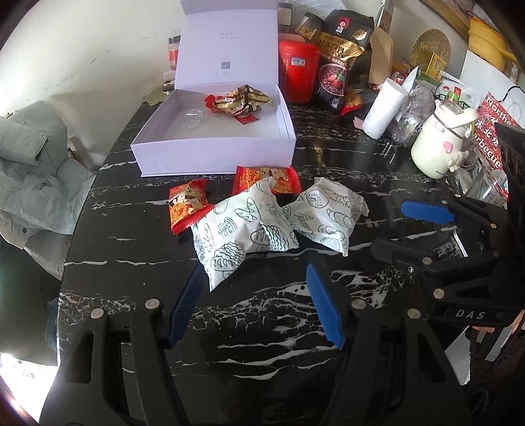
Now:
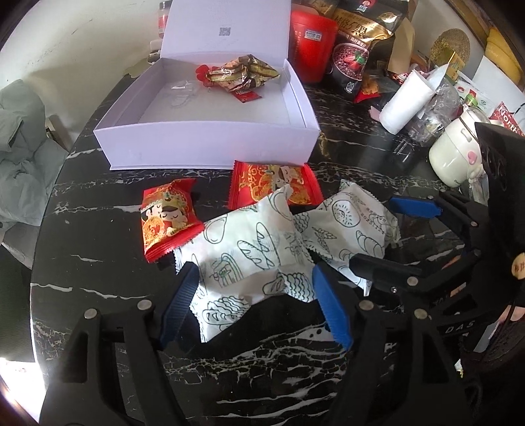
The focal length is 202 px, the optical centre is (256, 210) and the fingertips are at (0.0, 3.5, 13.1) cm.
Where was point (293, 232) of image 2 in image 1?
[273, 203]
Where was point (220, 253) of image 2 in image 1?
[223, 218]
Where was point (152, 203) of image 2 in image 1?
[177, 195]
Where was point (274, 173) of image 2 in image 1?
[265, 173]
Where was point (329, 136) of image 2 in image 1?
[314, 145]
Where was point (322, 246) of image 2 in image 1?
[304, 226]
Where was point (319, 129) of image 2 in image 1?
[296, 138]
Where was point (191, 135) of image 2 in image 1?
[204, 149]
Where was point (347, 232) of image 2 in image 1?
[320, 212]
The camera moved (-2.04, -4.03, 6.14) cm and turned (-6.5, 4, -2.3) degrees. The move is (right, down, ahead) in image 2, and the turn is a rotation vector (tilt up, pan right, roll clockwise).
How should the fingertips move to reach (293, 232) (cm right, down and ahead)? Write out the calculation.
Match in image 1: (273, 203)
Lens distortion: small
With the camera's turn undone = (273, 203) rotated by (6.5, -4, 2.3) degrees = (260, 180)
Shift in y = 180 - 232 = -52 px
Pixels from centre = 180 - 210 = -30 px
Depth = (focal length * move down - pixels from centre * move ahead) / shift = (202 * (-4.03) - (-30) * 6.14) / (-52) = (-814.06 - (-184.2)) / (-52) = -629.86 / (-52) = 12.1 cm
Right of the camera = (x - centre x) * depth / focal length = (293 - 256) * 12.1 / 202 = 2.2 cm
Down from the camera = (y - centre y) * depth / focal length = (232 - 210) * 12.1 / 202 = 1.3 cm
Offset = (right, down, depth) - fingertips = (2.2, 1.3, 12.1) - (0.0, 3.5, 13.1) = (2.2, -2.2, -1.0) cm
Is that point where the fingertips would close? no
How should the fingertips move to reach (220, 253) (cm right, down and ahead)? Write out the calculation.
Match in image 1: (223, 218)
Lens distortion: small
With the camera's turn undone = (223, 218) rotated by (6.5, -4, 2.3) degrees = (208, 193)
Shift in y = 193 - 253 = -60 px
Pixels from centre = 193 - 210 = -17 px
Depth = (focal length * move down - pixels from centre * move ahead) / shift = (202 * (-4.03) - (-17) * 6.14) / (-60) = (-814.06 - (-104.38)) / (-60) = -709.68 / (-60) = 11.8 cm
Right of the camera = (x - centre x) * depth / focal length = (220 - 256) * 11.8 / 202 = -2.1 cm
Down from the camera = (y - centre y) * depth / focal length = (253 - 210) * 11.8 / 202 = 2.5 cm
Offset = (right, down, depth) - fingertips = (-2.1, 2.5, 11.8) - (0.0, 3.5, 13.1) = (-2.1, -1.0, -1.3) cm
Is that point where the fingertips would close? maybe
